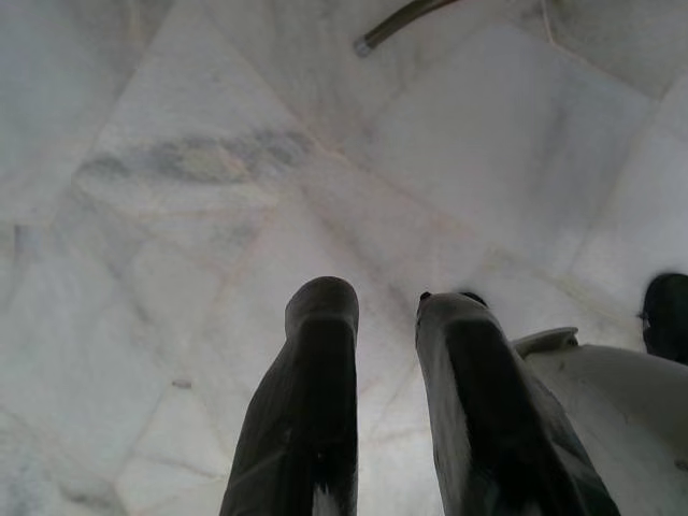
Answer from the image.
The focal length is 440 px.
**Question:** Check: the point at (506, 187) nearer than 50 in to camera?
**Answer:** Yes

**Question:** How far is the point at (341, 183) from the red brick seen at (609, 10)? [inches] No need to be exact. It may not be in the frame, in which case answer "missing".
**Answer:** missing

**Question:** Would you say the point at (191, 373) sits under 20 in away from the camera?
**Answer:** No

